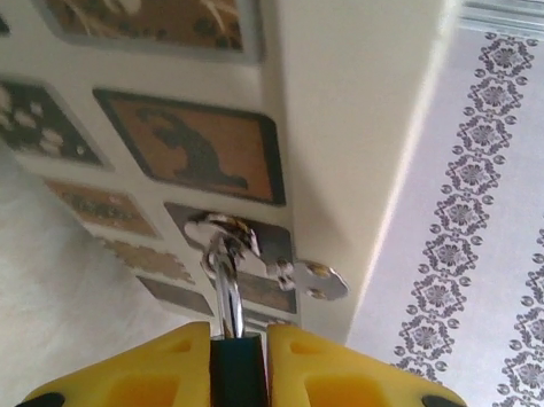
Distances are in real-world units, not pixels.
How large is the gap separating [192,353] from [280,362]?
15 mm

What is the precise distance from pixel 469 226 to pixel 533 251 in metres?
0.084

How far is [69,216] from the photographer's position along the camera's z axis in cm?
14.8

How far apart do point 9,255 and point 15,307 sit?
0.78 inches

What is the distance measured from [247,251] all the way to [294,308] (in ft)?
0.096

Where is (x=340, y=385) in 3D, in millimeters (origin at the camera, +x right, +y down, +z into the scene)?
(11, 29, 74)

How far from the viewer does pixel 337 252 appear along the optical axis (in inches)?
3.53

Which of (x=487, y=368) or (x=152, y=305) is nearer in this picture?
(x=152, y=305)

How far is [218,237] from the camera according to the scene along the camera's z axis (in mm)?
102

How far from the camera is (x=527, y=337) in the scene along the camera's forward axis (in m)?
0.623

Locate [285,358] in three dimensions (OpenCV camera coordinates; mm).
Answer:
(2, 26, 77)

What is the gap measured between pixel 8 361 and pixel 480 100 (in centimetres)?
68.7

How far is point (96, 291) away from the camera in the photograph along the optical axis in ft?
0.588

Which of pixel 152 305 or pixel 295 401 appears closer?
pixel 295 401

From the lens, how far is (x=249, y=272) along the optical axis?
0.113 meters

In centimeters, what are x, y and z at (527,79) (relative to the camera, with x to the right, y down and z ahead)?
(36.4, -17.8, 66.1)

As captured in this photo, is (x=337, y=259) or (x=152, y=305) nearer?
(x=337, y=259)

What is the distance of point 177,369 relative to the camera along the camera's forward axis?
0.234 feet

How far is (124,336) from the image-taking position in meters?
0.214

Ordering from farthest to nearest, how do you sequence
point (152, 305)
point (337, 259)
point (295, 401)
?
point (152, 305), point (337, 259), point (295, 401)

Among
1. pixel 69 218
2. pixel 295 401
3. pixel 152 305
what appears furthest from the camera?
pixel 152 305

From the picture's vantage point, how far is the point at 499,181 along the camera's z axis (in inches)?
25.69

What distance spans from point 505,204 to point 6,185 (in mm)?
661
